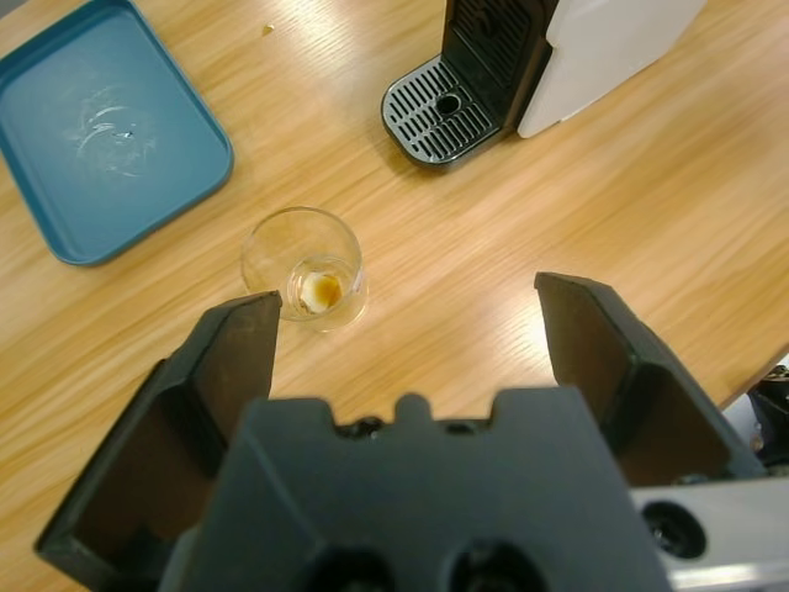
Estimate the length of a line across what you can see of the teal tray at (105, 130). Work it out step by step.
Physical size ≈ 17.0 cm
Opposite edges: (18, 183), (183, 75)
Size in pixels = √((183 − 18)² + (183 − 75)²) = 197 px
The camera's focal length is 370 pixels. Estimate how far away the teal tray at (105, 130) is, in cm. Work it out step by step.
Distance from the camera = focal length × physical size ÷ size in pixels = 370 × 17.0 ÷ 197 = 31.9 cm
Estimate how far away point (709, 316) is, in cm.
29.7
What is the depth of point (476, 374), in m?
0.290
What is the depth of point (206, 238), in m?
0.303
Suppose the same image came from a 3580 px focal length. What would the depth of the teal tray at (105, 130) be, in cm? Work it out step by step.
Distance from the camera = focal length × physical size ÷ size in pixels = 3580 × 17.0 ÷ 197 = 308.9 cm
